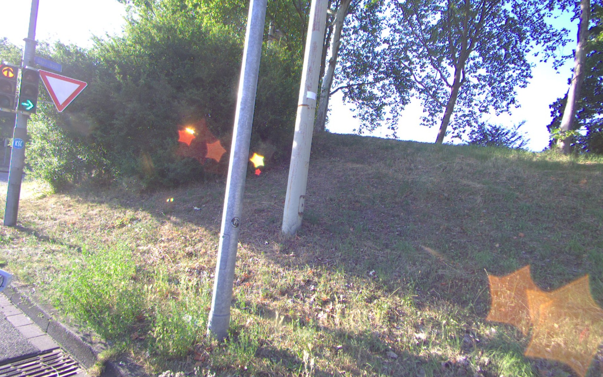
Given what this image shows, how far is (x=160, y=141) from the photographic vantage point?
31.4 ft

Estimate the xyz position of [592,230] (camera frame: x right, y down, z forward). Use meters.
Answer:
(5.23, 0.58, 5.60)

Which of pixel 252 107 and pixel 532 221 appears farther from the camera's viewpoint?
pixel 532 221

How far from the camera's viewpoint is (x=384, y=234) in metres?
5.68

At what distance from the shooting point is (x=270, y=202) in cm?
711

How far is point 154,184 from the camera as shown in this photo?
885cm

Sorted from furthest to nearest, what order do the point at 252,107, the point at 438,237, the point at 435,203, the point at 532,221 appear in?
1. the point at 435,203
2. the point at 532,221
3. the point at 438,237
4. the point at 252,107

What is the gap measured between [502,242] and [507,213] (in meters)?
1.63

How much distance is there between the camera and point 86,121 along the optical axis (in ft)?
29.8

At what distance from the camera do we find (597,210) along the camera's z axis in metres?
6.40

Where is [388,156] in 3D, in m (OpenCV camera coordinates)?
(2.95, -1.34, 10.64)

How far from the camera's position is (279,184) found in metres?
8.64

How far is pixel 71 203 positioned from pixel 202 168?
3.68m

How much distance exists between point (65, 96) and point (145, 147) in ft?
8.57

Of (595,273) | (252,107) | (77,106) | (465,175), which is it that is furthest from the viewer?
(77,106)

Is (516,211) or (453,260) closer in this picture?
(453,260)

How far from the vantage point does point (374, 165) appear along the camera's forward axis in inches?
389

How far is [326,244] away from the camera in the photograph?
516 centimetres

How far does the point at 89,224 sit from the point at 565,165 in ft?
40.3

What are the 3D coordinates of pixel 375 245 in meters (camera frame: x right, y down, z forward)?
(1.22, 0.78, 5.21)

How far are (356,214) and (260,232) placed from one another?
2.05m

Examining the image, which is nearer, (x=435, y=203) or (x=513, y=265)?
(x=513, y=265)

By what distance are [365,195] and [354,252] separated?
2.81 m
